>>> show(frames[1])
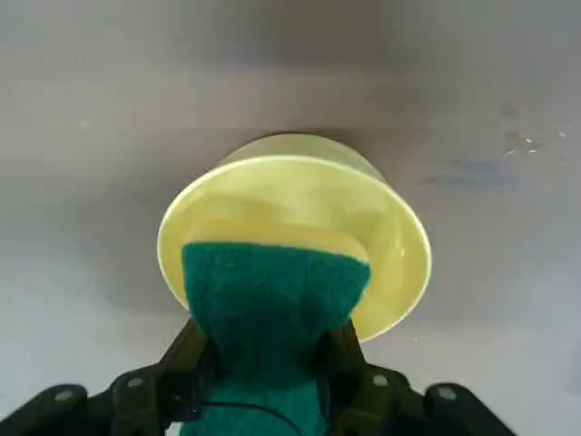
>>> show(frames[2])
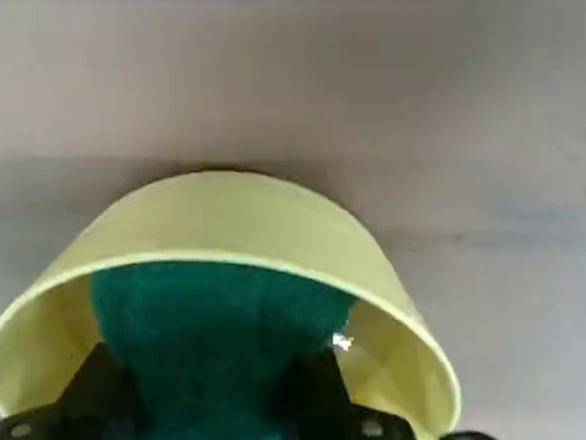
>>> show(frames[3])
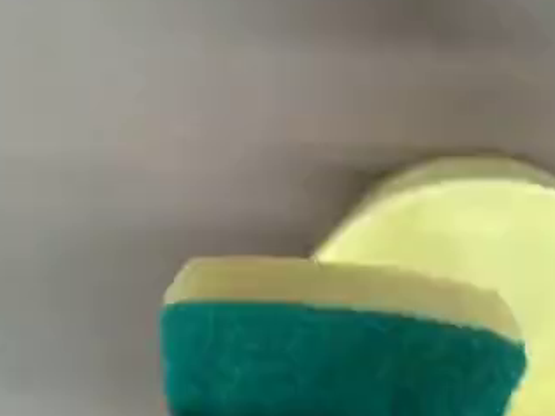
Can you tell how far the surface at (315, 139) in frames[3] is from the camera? 227 millimeters
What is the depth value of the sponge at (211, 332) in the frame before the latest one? 118 millimeters
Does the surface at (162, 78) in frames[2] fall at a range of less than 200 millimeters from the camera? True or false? true
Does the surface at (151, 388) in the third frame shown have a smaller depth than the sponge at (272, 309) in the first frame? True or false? false
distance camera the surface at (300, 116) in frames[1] 155 millimeters
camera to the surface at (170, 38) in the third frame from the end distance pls 138 millimeters
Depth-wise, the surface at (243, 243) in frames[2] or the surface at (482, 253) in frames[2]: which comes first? the surface at (243, 243) in frames[2]
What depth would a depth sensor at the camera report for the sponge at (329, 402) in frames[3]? 111 millimeters
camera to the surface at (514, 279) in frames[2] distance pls 161 millimeters
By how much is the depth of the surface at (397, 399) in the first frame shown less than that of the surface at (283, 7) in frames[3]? 114 millimeters
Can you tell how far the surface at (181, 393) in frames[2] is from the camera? 121 millimeters
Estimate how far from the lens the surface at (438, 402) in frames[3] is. 109 millimeters
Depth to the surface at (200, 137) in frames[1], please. 164 millimeters
